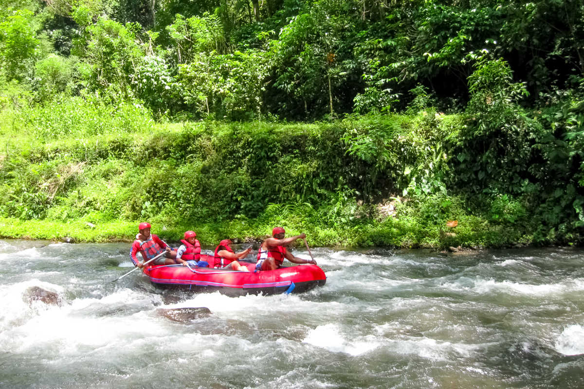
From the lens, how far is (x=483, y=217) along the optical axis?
1007 centimetres

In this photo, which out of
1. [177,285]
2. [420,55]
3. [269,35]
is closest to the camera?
[177,285]

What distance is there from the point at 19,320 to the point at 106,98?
12.7 metres

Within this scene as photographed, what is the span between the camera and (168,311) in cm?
658

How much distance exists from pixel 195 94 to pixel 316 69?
480cm

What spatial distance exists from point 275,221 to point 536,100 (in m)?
7.69

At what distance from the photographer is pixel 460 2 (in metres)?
13.8

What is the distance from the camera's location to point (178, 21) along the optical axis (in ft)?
60.5

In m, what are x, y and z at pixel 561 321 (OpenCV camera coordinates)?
(3.44, 1.62, 5.58)

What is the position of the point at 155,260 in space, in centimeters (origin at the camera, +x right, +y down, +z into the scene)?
(-255, 123, 817)

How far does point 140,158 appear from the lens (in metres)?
14.2

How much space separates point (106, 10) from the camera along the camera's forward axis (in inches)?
1060

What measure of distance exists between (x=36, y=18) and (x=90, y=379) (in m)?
29.9

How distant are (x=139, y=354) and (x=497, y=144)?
9.22 metres

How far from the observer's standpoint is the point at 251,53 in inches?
620

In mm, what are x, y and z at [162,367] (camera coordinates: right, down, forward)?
(-1419, 1893, 4785)

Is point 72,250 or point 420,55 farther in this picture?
point 420,55

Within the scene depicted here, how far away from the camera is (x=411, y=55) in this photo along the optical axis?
13.6 m

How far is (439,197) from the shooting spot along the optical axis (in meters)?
10.7

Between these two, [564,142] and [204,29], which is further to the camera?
[204,29]

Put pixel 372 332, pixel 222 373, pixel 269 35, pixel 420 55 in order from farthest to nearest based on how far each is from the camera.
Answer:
pixel 269 35, pixel 420 55, pixel 372 332, pixel 222 373

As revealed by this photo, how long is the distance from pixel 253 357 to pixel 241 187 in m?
7.59

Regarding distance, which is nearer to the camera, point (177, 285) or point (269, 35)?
point (177, 285)
